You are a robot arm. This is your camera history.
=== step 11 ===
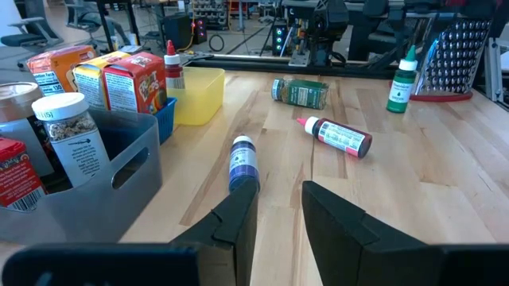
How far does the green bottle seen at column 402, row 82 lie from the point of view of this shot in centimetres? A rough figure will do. 49
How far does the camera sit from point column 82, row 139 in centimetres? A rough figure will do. 28
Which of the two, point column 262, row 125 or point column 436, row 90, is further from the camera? point column 436, row 90
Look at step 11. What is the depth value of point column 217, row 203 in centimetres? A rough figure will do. 31
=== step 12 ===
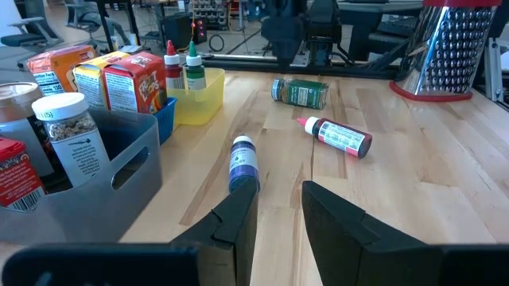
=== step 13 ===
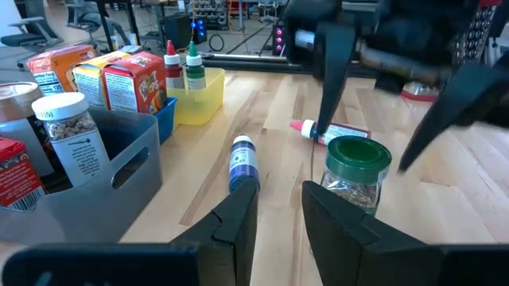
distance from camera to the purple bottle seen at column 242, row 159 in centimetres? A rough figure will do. 31
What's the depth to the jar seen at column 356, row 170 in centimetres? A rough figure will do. 17
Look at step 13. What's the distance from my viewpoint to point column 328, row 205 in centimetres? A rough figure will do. 8
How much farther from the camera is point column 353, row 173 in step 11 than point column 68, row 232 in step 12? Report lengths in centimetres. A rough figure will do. 14
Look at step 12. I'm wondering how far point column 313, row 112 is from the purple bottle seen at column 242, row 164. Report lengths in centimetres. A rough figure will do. 29
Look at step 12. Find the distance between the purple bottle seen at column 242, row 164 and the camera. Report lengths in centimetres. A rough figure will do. 29
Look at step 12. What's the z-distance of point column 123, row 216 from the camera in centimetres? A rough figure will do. 27
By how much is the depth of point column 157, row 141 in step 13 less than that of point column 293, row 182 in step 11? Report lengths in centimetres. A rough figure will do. 5
